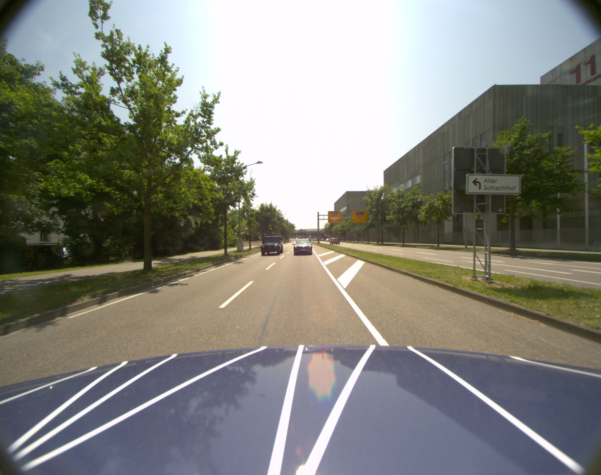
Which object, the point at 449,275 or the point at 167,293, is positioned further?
the point at 449,275

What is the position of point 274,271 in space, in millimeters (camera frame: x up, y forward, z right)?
(-1607, 10851, -1419)

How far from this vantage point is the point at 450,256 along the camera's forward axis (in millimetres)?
17562

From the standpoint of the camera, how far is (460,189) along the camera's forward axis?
6186 millimetres

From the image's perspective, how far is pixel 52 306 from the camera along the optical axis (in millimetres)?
5252

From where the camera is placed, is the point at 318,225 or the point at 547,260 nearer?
the point at 547,260

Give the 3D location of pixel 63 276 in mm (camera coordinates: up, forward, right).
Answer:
(-1632, 9524, -10754)

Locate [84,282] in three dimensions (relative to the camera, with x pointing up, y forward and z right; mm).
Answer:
(-1585, 7823, -8058)

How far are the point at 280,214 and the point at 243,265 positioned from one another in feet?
119

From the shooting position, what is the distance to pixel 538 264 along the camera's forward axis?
1176cm

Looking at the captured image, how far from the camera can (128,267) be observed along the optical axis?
40.7 feet

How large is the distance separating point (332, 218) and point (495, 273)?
4318 cm

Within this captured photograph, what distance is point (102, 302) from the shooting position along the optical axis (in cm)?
554

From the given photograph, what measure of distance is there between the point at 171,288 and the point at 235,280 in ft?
7.36

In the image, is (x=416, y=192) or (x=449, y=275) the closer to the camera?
(x=449, y=275)

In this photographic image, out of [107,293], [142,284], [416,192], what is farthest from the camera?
[416,192]

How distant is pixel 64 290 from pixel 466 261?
19100 mm

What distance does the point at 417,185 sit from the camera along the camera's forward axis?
46.5 m

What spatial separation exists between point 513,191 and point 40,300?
13277mm

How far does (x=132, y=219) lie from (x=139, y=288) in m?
13.7

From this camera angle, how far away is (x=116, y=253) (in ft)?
69.8

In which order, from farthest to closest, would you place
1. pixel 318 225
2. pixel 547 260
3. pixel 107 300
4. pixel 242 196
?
pixel 318 225
pixel 242 196
pixel 547 260
pixel 107 300

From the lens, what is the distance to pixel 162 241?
70.0ft
